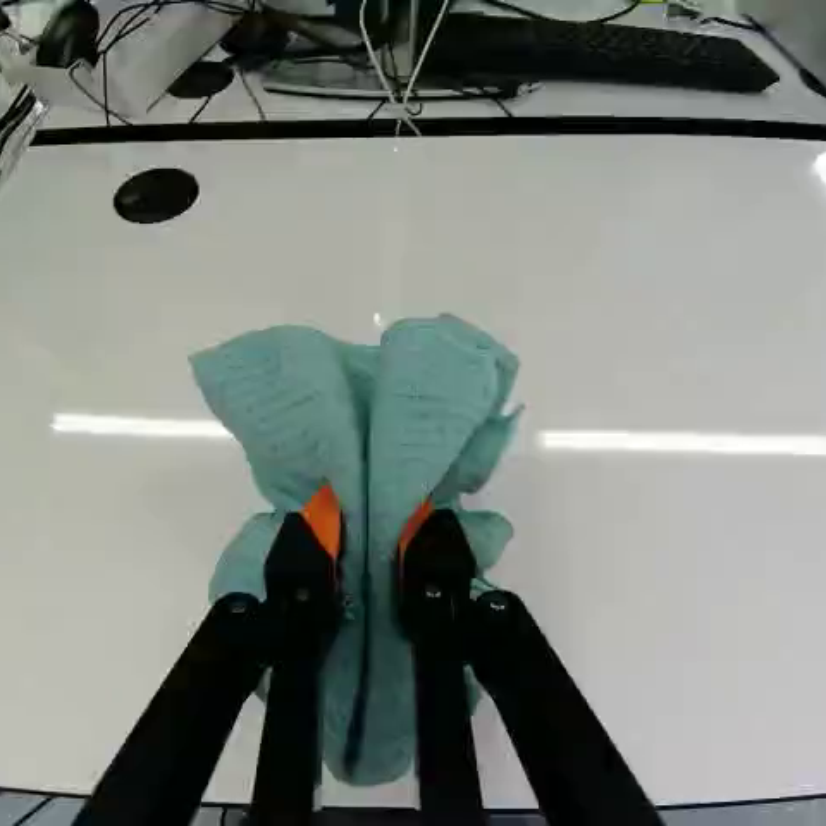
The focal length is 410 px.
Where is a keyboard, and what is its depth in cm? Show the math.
Location: (484, 50)
Endpoints: (432, 46), (774, 71)
Size in pixels = √((774 − 432)² + (71 − 46)²) = 343 px
True size ≈ 41.0 cm
Depth = focal length × true size / size in pixels = 410 × 41.0 / 343 = 49.0 cm
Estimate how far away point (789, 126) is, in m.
0.463
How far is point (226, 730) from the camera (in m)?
0.110
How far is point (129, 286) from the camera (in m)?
0.374
